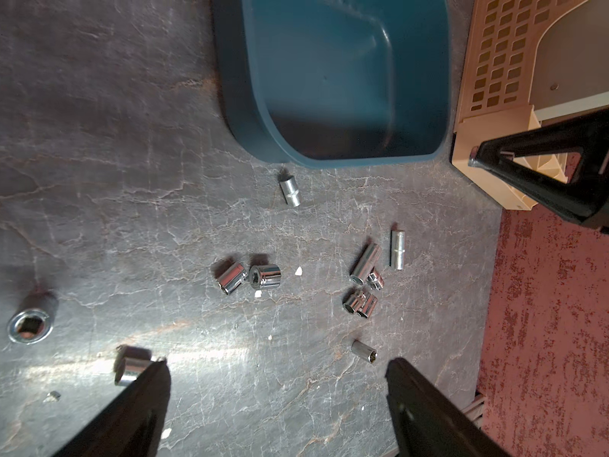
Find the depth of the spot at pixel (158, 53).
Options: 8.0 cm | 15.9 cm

15.9 cm

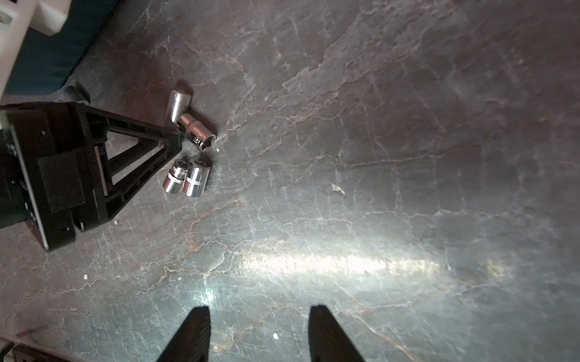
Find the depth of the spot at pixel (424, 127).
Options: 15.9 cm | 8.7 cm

15.9 cm

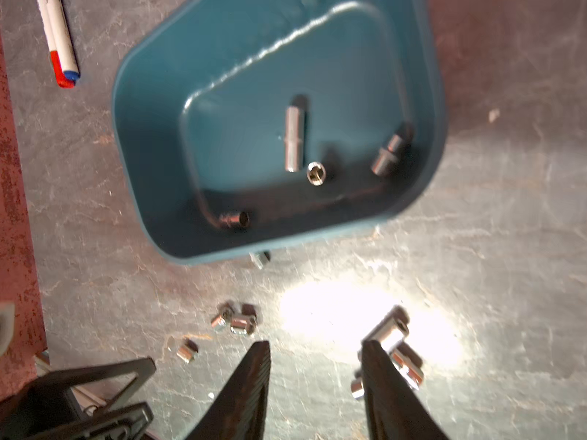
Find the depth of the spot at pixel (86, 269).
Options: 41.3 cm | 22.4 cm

41.3 cm

